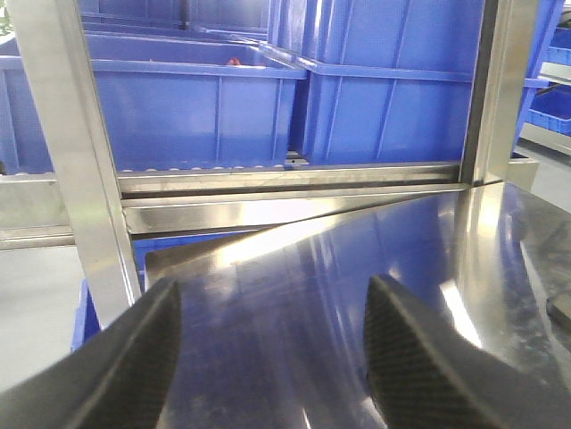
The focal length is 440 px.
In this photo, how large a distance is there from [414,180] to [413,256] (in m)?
0.243

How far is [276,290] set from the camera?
0.518 meters

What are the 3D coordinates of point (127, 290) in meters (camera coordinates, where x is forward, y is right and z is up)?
(0.621, -0.209, -0.135)

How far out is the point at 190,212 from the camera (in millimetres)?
630

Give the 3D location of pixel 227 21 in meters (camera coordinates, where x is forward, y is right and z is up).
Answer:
(1.351, -0.150, 0.526)

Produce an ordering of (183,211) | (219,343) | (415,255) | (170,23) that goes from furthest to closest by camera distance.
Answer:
(170,23), (183,211), (415,255), (219,343)

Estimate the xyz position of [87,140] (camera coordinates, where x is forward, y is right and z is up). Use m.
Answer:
(0.524, -0.223, 0.064)

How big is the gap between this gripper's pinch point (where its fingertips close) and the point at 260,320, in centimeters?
36.7

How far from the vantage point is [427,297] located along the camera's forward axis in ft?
1.622

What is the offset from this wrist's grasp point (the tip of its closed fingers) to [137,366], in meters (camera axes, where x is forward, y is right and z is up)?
(-0.037, -0.026, -0.002)

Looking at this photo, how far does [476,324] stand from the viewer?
452 mm

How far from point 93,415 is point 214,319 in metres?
0.431

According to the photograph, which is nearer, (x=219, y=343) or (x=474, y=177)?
(x=219, y=343)

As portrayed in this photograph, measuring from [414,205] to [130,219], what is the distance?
433mm

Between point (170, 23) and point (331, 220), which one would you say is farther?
point (170, 23)

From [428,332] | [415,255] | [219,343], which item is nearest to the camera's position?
[428,332]

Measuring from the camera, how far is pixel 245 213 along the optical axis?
0.660 meters

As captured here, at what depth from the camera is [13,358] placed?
1.251m

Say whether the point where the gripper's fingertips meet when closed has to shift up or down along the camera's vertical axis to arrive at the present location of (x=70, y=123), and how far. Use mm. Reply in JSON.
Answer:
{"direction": "up", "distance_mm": 112}

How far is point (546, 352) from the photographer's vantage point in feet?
1.367

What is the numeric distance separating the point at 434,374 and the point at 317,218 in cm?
60.9

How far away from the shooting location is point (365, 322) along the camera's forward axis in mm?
120

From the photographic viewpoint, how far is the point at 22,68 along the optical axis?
58.1 cm

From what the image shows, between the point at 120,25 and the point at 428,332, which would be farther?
the point at 120,25

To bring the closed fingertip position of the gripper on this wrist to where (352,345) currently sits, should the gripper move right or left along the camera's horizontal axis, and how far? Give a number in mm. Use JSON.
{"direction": "right", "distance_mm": 74}

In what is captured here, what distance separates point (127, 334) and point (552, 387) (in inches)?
16.55

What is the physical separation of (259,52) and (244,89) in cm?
25.5
